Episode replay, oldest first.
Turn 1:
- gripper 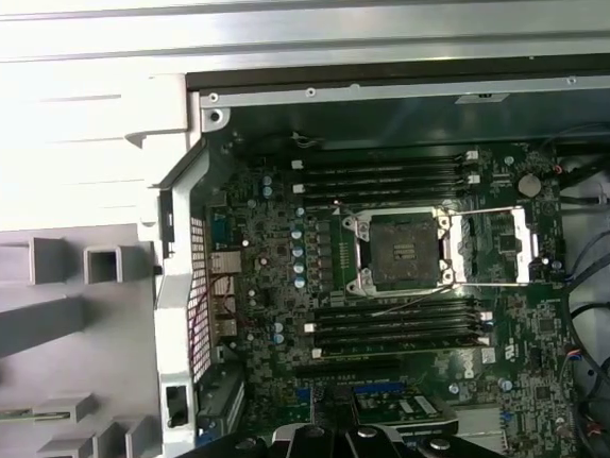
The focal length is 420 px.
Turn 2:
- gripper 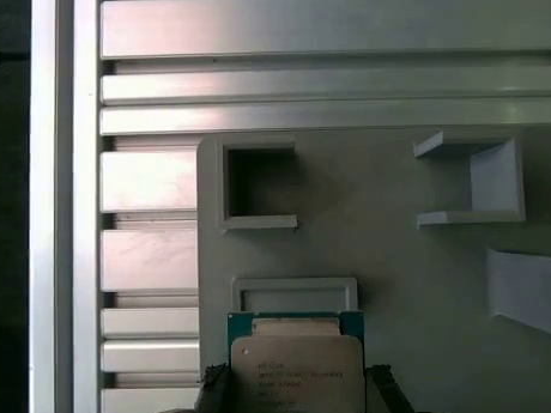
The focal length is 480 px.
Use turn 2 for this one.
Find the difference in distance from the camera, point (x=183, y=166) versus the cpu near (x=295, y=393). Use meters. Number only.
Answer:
0.090
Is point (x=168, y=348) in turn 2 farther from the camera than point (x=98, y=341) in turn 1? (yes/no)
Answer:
no
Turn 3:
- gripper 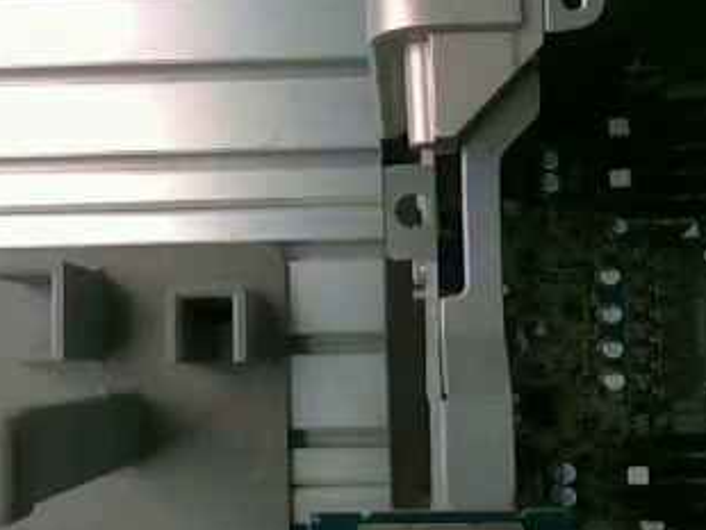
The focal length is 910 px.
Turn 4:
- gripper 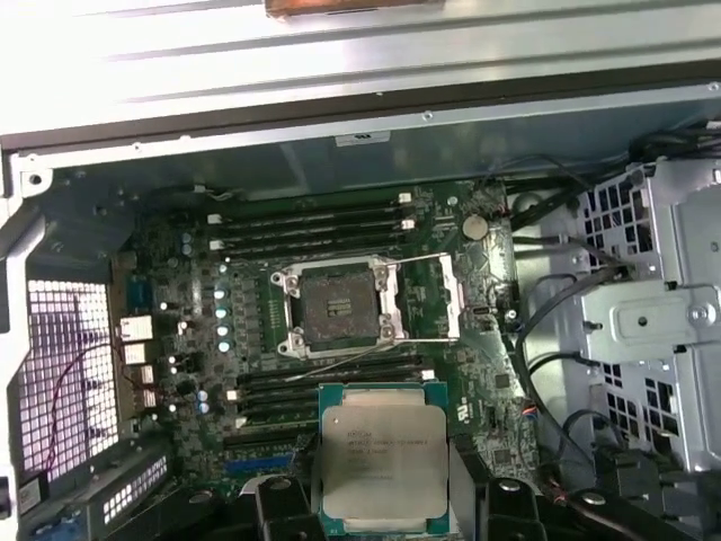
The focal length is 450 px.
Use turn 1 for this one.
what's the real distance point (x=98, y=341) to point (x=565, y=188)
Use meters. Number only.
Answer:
0.447
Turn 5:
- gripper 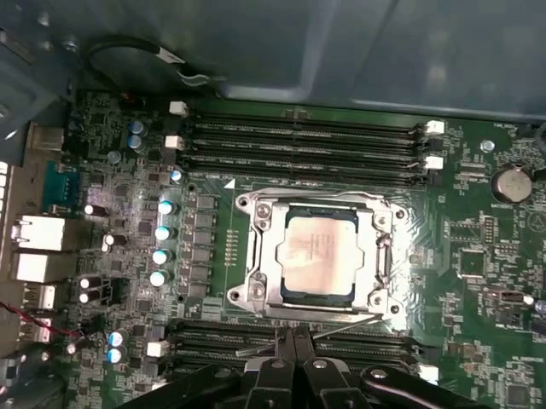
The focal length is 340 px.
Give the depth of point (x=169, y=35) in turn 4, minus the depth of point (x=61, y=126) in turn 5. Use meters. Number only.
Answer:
0.186
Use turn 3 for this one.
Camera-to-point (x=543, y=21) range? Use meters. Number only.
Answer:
0.221
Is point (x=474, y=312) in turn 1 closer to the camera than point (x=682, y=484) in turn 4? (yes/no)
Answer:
no
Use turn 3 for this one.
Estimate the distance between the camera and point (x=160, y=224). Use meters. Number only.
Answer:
0.392
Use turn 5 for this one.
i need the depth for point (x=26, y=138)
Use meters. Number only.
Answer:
0.177
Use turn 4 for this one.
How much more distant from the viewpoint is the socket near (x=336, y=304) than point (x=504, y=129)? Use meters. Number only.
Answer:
0.110
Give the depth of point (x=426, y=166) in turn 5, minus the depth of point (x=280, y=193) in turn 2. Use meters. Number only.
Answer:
-0.045
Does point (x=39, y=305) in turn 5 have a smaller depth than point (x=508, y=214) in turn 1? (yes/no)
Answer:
yes
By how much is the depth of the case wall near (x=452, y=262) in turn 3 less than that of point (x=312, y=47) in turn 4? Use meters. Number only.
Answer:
0.156
